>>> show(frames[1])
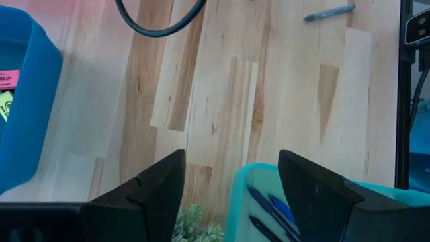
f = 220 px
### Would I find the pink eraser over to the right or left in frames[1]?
Left.

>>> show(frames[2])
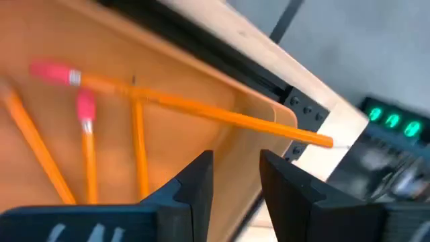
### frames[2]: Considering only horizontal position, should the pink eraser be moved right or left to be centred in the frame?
Right.

